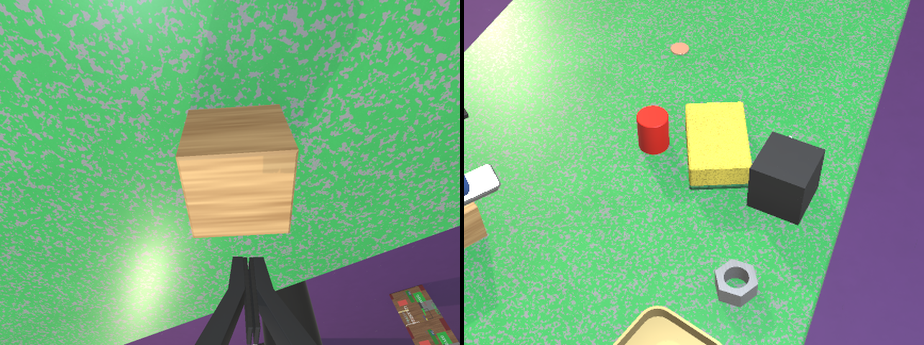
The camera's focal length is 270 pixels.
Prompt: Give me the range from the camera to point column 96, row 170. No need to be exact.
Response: 171 millimeters

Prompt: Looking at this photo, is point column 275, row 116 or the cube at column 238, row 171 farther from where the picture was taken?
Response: point column 275, row 116

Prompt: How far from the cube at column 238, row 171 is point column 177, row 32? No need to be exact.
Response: 72 millimeters

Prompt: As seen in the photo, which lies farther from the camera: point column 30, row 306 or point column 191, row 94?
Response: point column 30, row 306

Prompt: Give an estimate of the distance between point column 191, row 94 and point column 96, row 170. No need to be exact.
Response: 81 millimeters

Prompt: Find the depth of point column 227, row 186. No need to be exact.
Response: 116 millimeters

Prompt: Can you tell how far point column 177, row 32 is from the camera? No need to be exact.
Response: 125 millimeters

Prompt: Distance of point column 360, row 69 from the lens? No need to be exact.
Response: 136 millimeters

